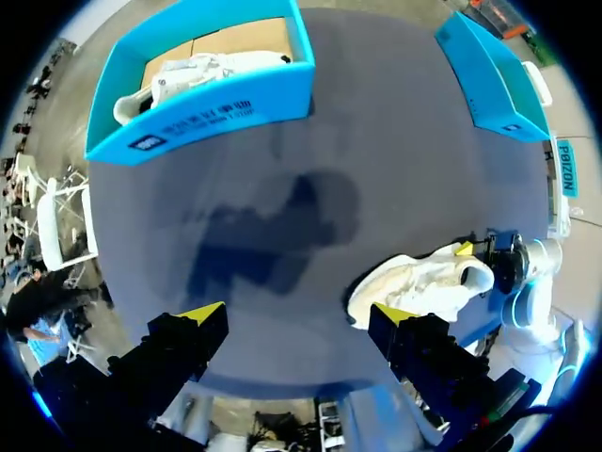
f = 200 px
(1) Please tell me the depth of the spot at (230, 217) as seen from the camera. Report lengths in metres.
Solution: 0.316 metres
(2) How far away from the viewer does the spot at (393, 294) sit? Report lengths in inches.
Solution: 10.6 inches
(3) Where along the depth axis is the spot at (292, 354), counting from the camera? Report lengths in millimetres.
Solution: 363 millimetres
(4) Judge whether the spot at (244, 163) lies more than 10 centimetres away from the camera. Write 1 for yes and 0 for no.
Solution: 1
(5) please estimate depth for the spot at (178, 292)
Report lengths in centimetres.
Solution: 34.1 centimetres
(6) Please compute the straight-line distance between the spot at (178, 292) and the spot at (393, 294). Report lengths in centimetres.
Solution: 40.1 centimetres
